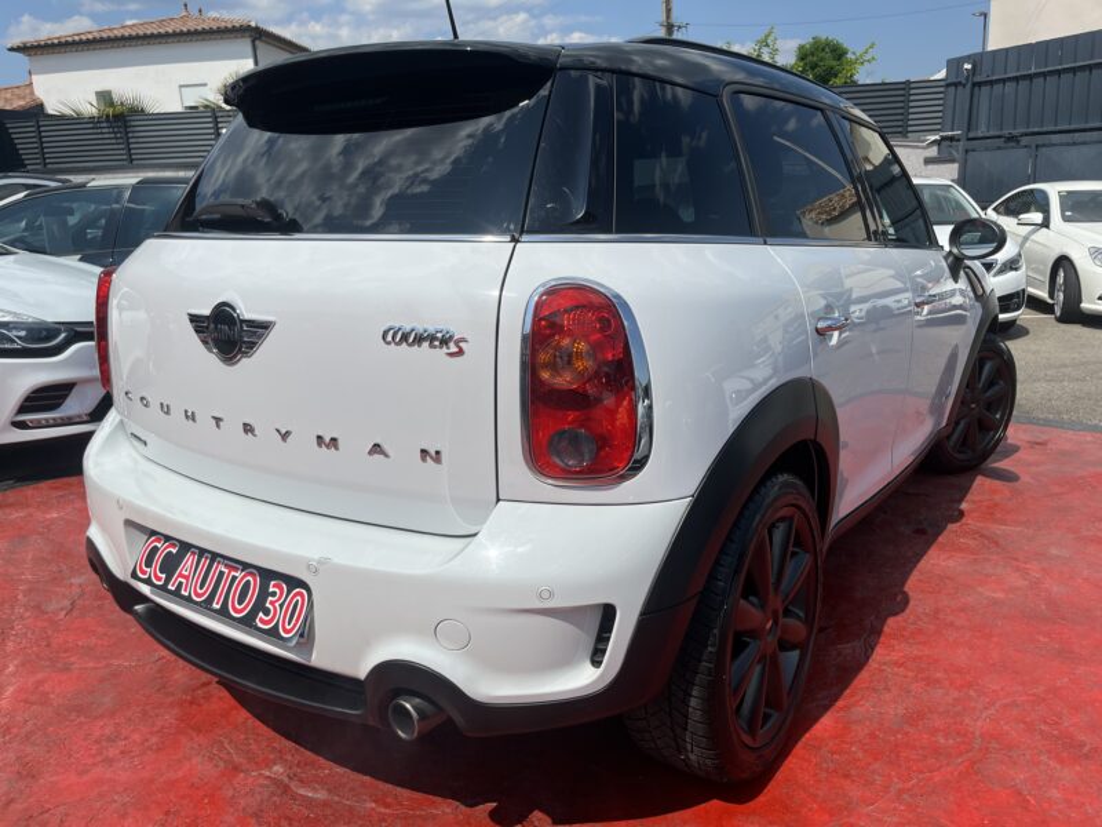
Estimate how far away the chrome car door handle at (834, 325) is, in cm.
190.0
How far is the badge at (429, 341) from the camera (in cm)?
133.7
